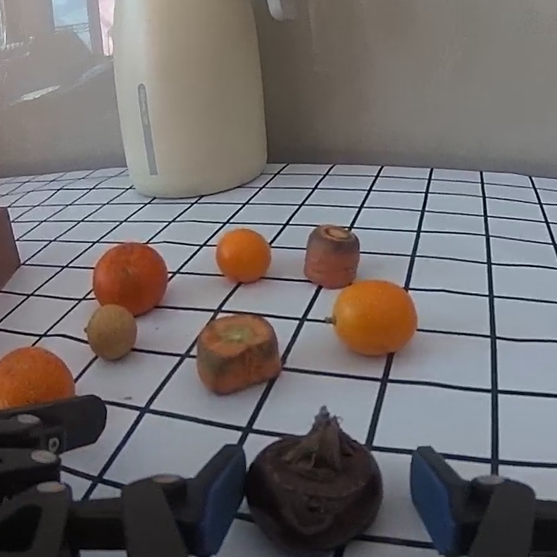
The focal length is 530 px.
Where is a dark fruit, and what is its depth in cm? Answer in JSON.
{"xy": [314, 491], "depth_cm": 12.8}
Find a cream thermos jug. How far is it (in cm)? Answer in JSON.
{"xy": [185, 34], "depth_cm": 36.1}
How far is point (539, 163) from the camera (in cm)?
47.0
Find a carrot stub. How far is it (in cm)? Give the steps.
Position in the image: (236, 351)
Opposite edges: (197, 362), (278, 343)
Apparent size = √((278 - 197)² + (362 - 343)²) = 83 px
Actual size ≈ 3.5 cm
Distance from the camera = focal length × actual size / apparent size = 530 × 3.5 / 83 = 22.3 cm
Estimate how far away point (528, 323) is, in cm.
25.4
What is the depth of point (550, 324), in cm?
25.3
